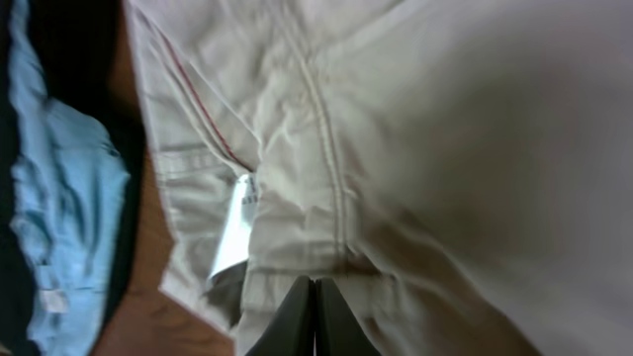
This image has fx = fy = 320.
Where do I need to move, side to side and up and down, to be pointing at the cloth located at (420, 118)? Right 5.5 cm, up 3.0 cm
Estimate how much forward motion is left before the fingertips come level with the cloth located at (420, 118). 9.2 cm
